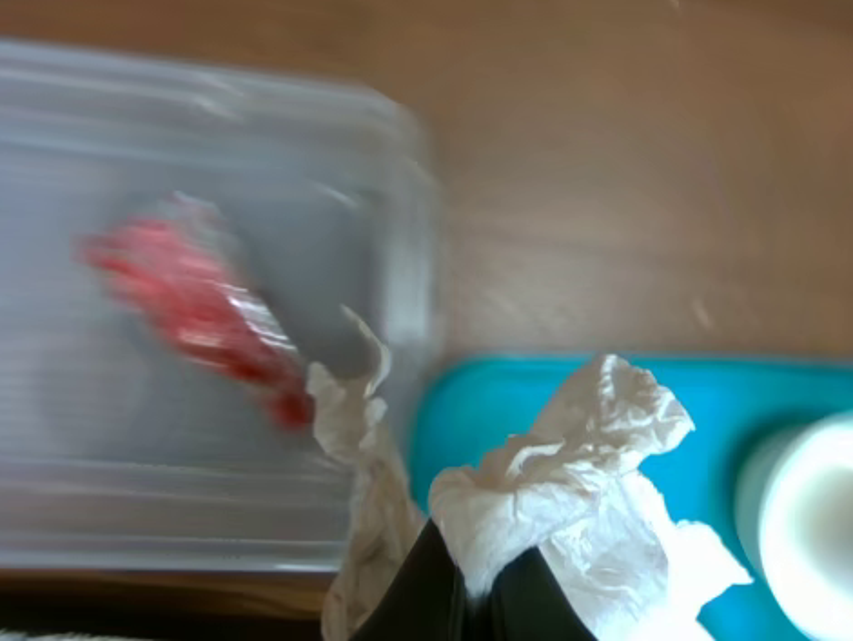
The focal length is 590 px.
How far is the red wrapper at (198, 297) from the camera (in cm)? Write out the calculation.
Actual size ~ 13.7 cm
Endpoints: (138, 217), (297, 429)
Size in the image = sqrt((297 - 138)**2 + (429 - 217)**2) = 265 px
Distance from the camera = focal length * actual size / size in the image = 590 * 13.7 / 265 = 30.5 cm
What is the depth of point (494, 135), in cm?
33.0
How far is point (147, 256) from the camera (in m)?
0.292
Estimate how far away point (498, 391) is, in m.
0.326
